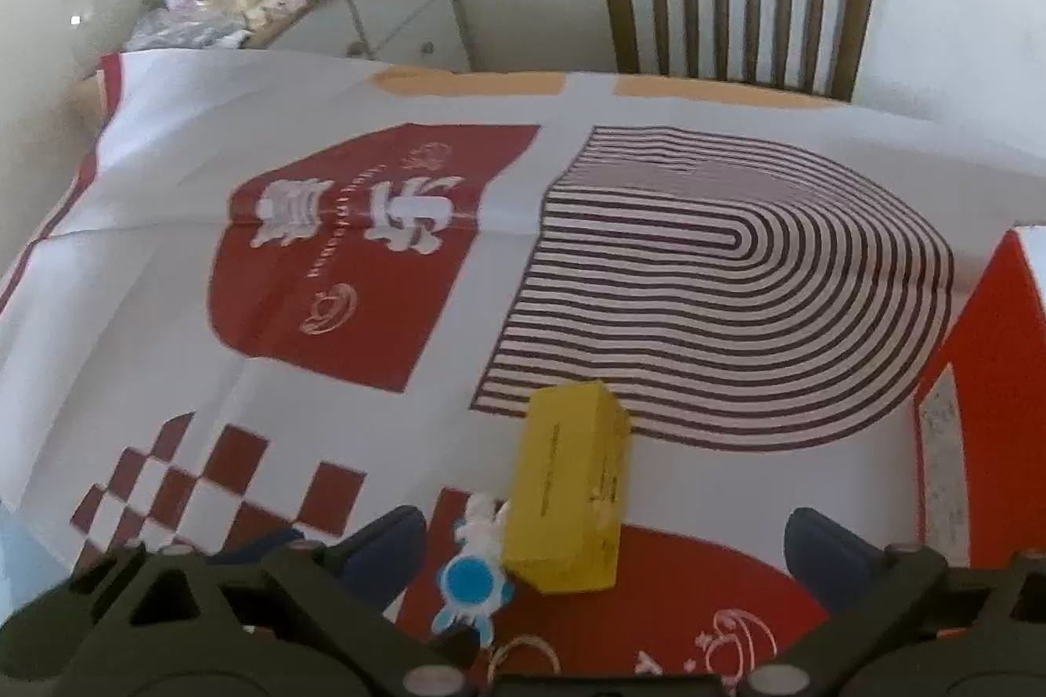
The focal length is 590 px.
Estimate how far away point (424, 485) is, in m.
0.242
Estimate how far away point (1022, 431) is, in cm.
13.6
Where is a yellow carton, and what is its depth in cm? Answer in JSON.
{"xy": [566, 505], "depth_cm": 19.4}
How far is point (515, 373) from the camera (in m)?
0.267
